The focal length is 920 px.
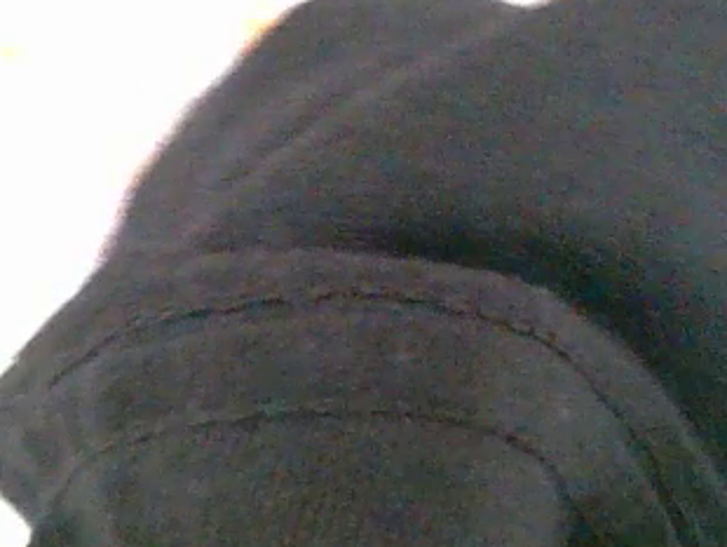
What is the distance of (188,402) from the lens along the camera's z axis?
0.074 meters

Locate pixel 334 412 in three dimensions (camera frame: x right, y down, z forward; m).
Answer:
(-0.002, 0.011, 0.070)

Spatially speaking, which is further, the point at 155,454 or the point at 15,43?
the point at 15,43

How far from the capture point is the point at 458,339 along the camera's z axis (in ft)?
0.238

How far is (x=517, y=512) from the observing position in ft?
0.220

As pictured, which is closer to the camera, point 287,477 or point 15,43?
point 287,477

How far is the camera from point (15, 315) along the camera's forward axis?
0.309 m

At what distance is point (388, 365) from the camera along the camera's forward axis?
0.235 ft

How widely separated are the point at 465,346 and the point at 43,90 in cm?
24.0

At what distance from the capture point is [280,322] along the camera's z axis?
0.246ft

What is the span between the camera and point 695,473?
0.078 m

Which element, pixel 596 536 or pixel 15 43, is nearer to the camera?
pixel 596 536

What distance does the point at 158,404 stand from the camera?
0.075m

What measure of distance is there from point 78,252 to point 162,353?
254 mm

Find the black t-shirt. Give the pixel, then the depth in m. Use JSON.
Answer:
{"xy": [559, 343], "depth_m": 0.075}

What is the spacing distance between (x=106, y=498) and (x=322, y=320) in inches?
0.88

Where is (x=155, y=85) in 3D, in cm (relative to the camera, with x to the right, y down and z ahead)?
(-6.9, -6.2, 30.9)

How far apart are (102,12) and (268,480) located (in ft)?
0.804
